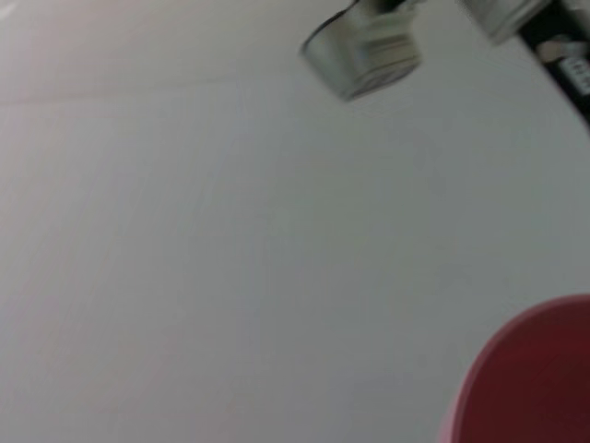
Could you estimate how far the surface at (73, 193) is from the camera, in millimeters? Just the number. 530
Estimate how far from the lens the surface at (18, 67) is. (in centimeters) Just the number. 61.2
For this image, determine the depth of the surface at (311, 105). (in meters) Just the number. 0.576
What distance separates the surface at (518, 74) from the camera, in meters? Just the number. 0.587
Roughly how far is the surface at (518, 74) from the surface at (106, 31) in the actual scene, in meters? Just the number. 0.448
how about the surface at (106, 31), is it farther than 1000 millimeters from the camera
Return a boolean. false
